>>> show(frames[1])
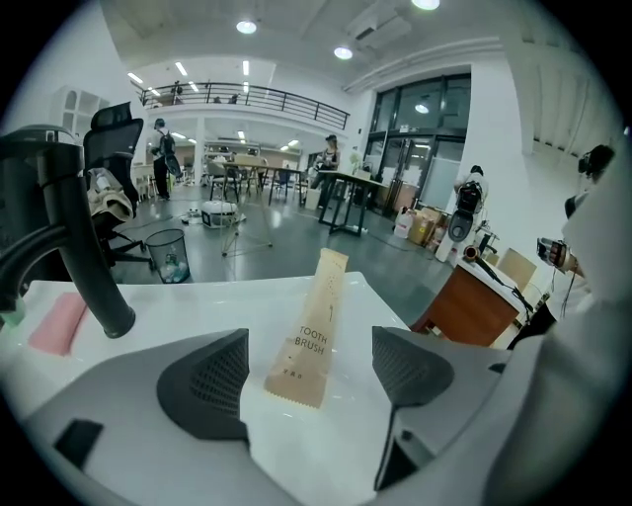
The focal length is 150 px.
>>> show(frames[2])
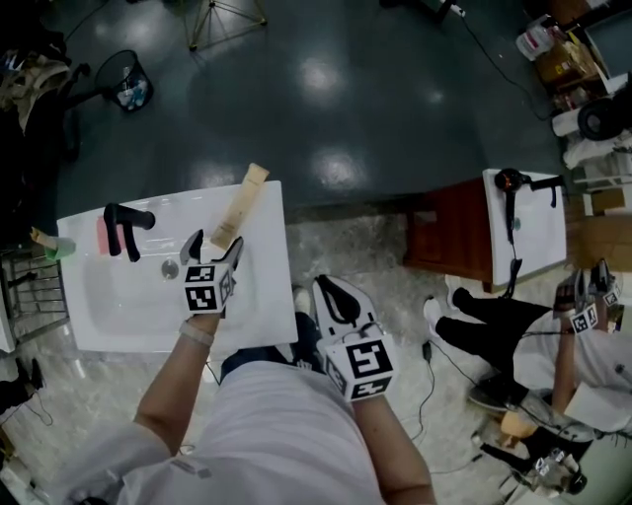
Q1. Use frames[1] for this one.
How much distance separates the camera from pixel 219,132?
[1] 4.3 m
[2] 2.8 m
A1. 1

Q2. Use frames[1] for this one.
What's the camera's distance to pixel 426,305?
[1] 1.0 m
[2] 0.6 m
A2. 1

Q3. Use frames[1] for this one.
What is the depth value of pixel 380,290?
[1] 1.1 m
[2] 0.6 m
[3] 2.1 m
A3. 1

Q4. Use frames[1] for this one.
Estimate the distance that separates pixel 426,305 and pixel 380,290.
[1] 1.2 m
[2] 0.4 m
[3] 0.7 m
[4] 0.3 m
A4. 2

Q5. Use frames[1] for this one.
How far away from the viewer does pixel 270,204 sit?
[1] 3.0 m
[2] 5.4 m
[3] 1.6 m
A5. 1

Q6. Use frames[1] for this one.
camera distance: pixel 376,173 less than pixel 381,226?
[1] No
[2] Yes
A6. 1

